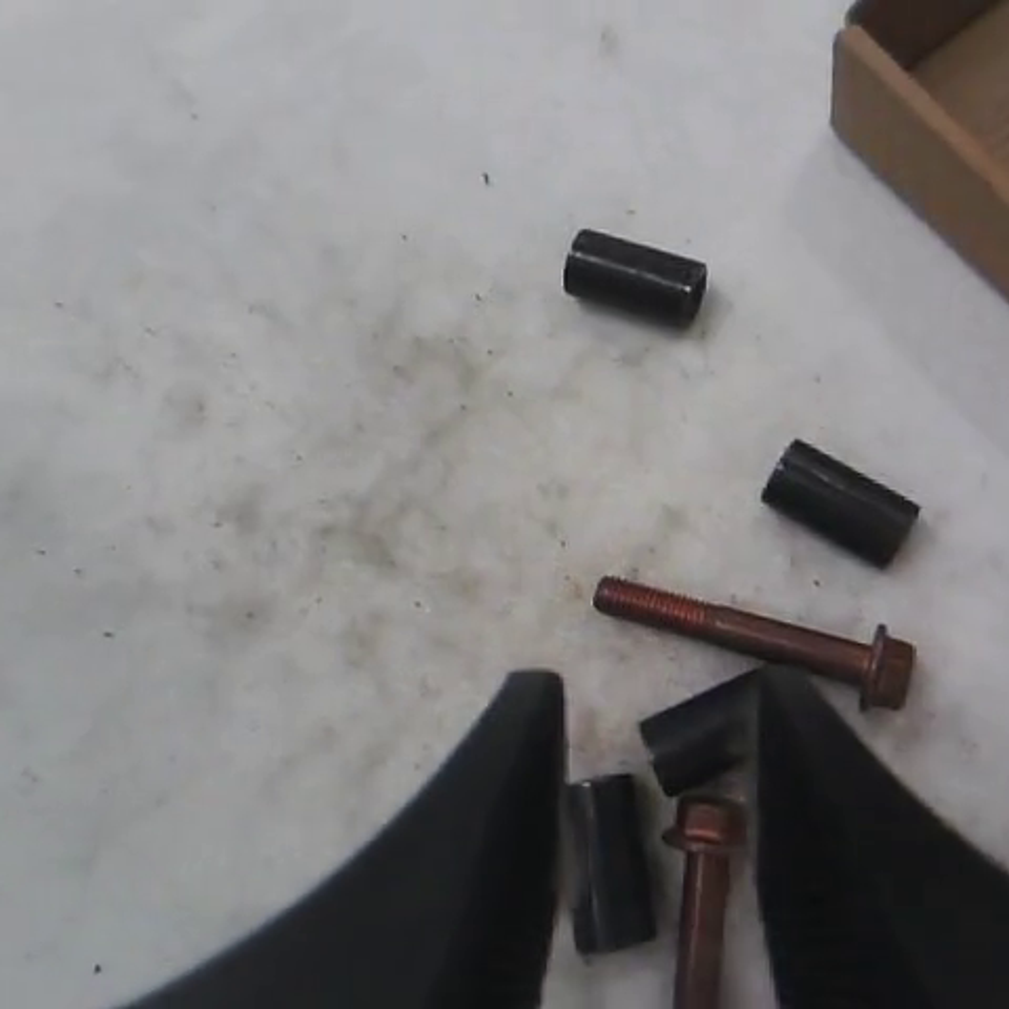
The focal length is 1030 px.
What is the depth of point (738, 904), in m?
0.226
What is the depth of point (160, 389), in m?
0.271
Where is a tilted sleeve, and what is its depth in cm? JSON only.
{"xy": [709, 728], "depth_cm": 22.4}
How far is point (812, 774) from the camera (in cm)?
9.1
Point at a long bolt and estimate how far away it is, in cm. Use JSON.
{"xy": [751, 633], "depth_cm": 23.3}
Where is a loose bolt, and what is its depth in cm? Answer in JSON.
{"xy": [703, 886], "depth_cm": 21.8}
